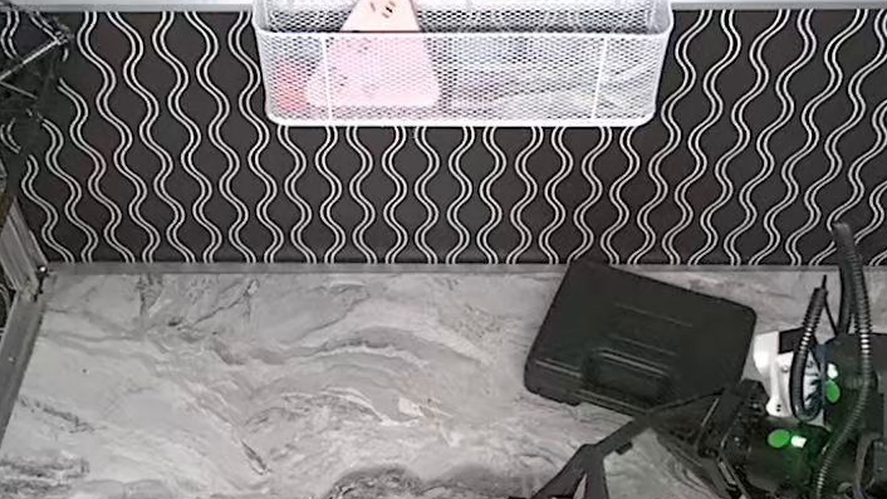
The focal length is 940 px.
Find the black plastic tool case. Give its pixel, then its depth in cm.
(609, 338), 109.0 cm
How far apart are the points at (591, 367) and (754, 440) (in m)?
0.38
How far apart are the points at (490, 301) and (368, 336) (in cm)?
16.6
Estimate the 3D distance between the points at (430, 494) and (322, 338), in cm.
25.0
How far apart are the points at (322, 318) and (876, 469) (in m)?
0.73
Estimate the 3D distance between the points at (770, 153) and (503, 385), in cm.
43.3
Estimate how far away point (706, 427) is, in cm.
71.7
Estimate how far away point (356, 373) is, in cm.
112.7
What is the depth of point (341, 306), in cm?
119.2
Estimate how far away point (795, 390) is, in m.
0.66
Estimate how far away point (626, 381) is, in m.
1.07
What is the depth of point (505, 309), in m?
1.19
